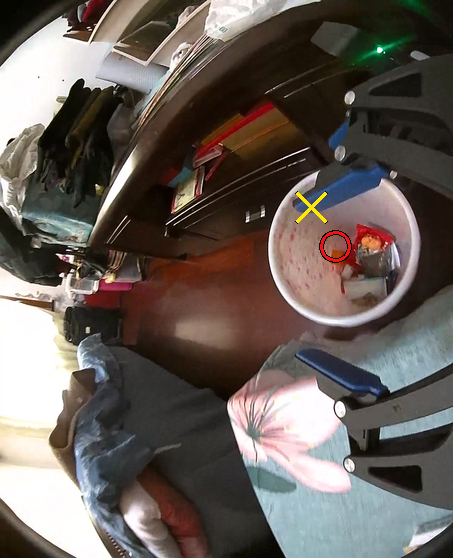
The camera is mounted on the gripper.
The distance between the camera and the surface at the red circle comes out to 46.1 centimetres.
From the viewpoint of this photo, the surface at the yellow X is 10.6 centimetres away.
